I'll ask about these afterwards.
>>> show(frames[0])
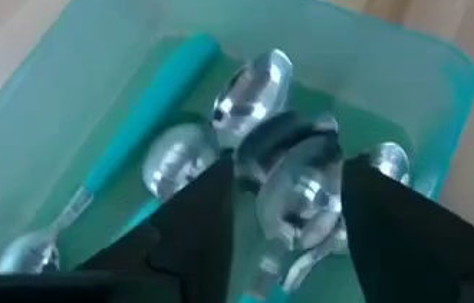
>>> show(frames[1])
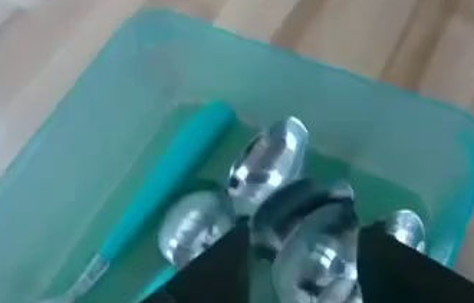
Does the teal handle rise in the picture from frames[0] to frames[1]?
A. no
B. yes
A
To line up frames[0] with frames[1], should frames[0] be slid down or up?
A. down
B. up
A
